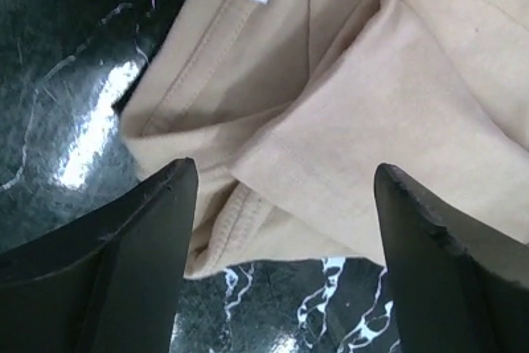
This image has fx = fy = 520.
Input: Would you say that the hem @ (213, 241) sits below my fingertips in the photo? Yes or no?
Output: yes
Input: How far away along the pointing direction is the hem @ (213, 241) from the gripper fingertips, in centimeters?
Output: 1.2
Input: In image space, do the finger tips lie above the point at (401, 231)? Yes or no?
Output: yes
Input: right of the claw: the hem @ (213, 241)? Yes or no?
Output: no
